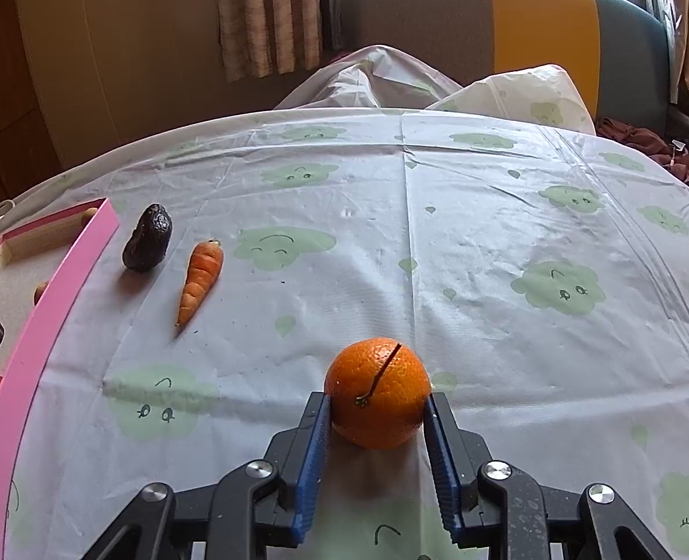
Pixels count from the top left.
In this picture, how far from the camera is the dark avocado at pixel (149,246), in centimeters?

About 21.2 cm

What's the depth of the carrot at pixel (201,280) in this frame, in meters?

About 0.195 m

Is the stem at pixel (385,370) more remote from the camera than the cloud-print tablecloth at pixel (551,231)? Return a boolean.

False

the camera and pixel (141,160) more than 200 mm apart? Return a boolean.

True

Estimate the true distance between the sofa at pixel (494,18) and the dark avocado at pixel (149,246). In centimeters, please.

About 103.4 cm

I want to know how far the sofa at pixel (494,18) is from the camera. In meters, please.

About 0.727 m

